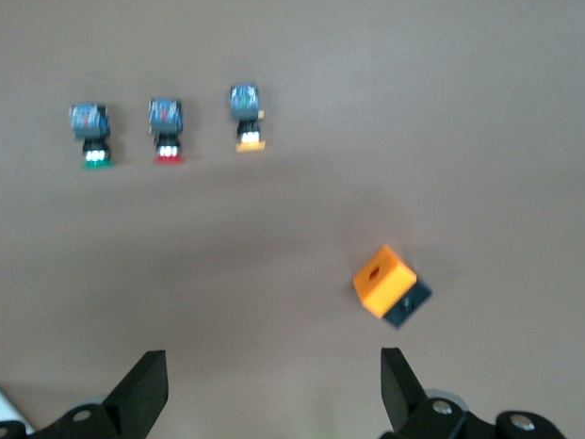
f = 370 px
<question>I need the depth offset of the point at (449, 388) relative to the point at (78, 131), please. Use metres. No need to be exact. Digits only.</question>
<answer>0.15</answer>
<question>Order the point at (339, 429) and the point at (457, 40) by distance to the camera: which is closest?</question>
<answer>point at (457, 40)</answer>
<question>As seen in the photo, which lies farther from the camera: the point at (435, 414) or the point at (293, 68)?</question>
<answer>point at (293, 68)</answer>
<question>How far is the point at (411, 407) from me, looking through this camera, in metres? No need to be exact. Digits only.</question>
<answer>0.11</answer>
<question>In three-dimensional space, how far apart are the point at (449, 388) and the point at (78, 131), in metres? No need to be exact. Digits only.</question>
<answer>0.68</answer>
